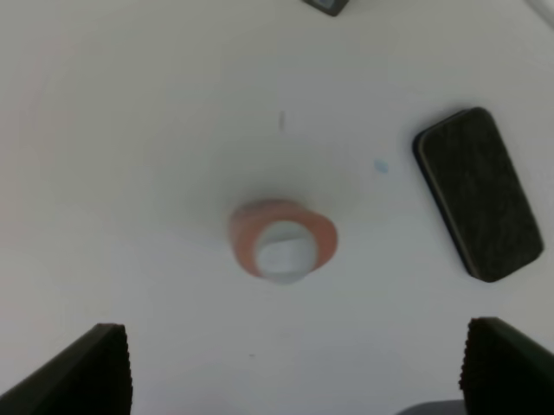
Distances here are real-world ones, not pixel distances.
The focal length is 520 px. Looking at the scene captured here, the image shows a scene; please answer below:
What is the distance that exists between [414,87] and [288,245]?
182 mm

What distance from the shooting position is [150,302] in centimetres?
33.6

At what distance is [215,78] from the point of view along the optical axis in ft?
1.113

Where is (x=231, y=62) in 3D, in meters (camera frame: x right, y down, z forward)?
(-0.032, -0.096, 0.340)

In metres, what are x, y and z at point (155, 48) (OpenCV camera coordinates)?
(-0.080, -0.102, 0.333)

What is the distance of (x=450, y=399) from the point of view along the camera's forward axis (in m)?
0.369

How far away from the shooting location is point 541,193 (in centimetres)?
37.2

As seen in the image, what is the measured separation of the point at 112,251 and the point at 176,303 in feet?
0.169

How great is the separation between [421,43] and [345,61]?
5.3 centimetres

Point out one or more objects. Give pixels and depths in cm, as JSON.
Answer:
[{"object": "eraser", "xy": [480, 203], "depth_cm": 35.0}, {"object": "pink bottle", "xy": [281, 243], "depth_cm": 22.9}]

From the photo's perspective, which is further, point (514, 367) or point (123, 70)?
point (123, 70)

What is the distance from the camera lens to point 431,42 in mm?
357

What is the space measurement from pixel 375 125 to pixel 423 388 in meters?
0.184

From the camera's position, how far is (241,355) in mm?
347

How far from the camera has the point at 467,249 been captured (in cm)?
35.2

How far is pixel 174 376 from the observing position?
1.120 ft

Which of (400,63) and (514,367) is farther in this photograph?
(400,63)
